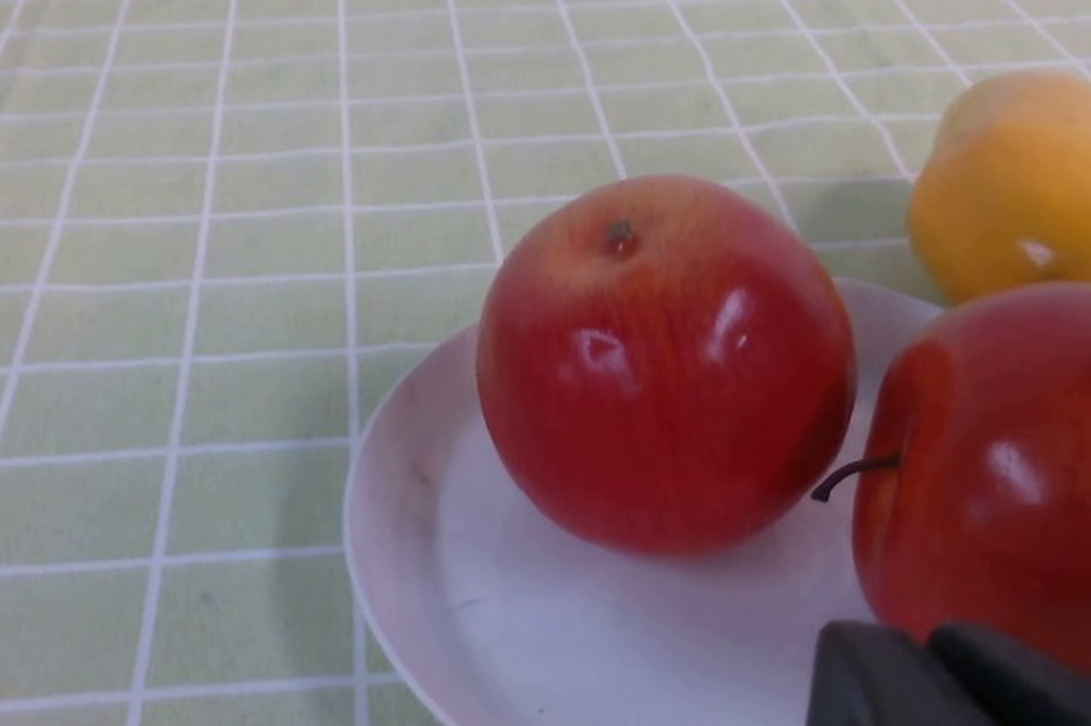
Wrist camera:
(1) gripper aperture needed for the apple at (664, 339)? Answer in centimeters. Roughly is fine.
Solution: I'd put it at 8 centimeters.
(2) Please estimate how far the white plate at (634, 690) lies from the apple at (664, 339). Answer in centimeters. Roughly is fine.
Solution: That's roughly 8 centimeters.
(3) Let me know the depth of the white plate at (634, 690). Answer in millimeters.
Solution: 254 millimeters or so.
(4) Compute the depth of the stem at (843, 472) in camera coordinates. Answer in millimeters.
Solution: 248 millimeters, roughly.
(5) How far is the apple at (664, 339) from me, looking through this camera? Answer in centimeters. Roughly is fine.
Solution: It's roughly 23 centimeters from the lens.
